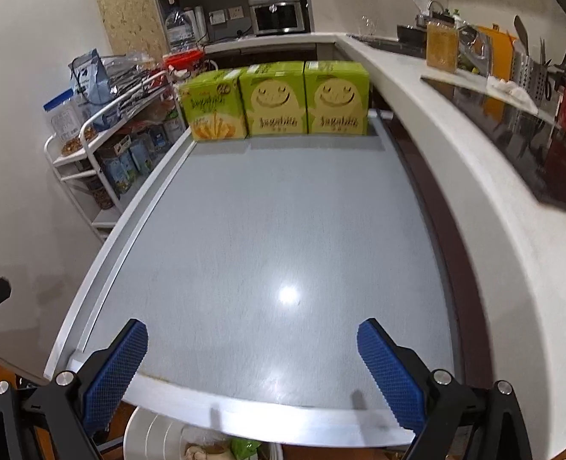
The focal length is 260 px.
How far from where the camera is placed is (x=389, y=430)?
0.132m

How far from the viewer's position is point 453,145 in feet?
0.537

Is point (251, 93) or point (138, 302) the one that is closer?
point (138, 302)

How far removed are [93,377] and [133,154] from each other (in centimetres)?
88.5

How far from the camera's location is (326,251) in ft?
0.840

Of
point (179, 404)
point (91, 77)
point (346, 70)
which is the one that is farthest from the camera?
point (91, 77)

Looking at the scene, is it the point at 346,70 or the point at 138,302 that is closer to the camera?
the point at 138,302

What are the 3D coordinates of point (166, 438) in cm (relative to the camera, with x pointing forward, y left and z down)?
(36.3, 22.4, 41.8)

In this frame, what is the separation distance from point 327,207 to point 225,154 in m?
0.207

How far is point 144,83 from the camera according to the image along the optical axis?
2.105ft

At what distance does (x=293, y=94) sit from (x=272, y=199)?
0.193 m

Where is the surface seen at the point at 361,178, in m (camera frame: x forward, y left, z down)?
(0.337, -0.105, -0.070)

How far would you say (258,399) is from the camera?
0.164 m

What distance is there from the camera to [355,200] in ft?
1.003

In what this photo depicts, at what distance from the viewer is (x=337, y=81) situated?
0.357 meters

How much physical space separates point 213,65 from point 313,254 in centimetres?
129.1

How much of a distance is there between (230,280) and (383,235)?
0.164 metres

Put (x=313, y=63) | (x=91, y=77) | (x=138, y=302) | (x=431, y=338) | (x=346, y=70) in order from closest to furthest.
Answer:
(x=431, y=338)
(x=138, y=302)
(x=346, y=70)
(x=313, y=63)
(x=91, y=77)

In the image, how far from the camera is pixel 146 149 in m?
0.808

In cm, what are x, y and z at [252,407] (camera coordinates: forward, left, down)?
(15.8, 1.9, 12.8)

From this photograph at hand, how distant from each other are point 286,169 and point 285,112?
0.119m

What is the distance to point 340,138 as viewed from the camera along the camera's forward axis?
0.418 m

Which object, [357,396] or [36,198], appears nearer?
[357,396]
